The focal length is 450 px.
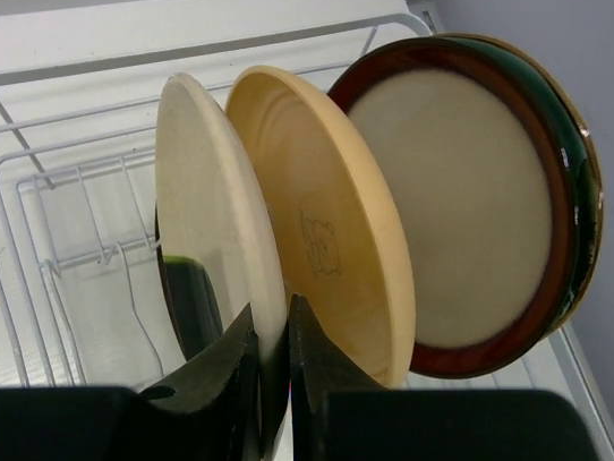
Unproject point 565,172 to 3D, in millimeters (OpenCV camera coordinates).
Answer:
(114, -25, 200)

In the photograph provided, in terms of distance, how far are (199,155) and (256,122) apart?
3.57 inches

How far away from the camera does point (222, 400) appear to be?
6.6 centimetres

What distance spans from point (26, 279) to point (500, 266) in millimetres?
309

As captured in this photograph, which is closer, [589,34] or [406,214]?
[406,214]

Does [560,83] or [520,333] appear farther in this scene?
[560,83]

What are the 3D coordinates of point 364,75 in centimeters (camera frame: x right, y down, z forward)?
(3.6, -9.9, 29.1)

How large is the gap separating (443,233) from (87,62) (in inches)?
8.92

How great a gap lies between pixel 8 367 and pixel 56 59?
24.1 centimetres

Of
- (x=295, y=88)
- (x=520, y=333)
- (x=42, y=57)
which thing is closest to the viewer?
(x=295, y=88)

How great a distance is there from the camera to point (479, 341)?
0.256 m

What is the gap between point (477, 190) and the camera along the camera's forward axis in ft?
0.810

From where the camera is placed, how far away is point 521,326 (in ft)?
0.761

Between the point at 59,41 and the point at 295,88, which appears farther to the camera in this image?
the point at 59,41

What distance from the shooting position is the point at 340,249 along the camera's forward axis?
9.40 inches

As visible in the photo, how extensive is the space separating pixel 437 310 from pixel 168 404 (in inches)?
9.37

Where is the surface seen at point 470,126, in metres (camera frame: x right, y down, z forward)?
(0.088, -0.056, 0.244)

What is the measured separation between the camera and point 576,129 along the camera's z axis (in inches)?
7.96

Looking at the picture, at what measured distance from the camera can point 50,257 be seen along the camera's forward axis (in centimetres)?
31.6

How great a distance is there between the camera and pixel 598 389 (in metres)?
0.437

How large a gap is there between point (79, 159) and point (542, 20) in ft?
1.351

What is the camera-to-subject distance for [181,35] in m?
0.398

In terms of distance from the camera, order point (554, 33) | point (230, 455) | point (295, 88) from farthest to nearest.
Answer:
point (554, 33), point (295, 88), point (230, 455)
